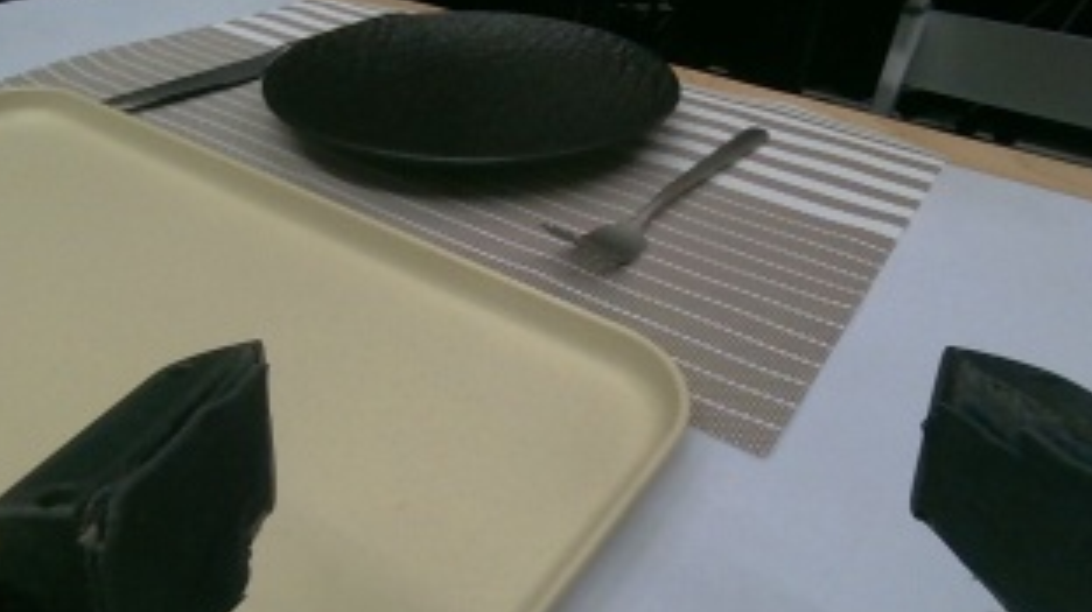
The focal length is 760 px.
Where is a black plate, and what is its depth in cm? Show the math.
Location: (463, 89)
Edge pixels: (264, 87), (677, 87)
Size in the image = 677 - 264 = 413 px
True size: about 20.4 cm
Distance from the camera = focal length * true size / size in the image = 760 * 20.4 / 413 = 37.5 cm
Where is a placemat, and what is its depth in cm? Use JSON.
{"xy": [743, 292], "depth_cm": 28.3}
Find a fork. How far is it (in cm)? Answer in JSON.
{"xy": [614, 246], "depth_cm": 30.2}
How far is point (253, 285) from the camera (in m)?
0.27
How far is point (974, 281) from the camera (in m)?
0.29
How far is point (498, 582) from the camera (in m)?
0.18
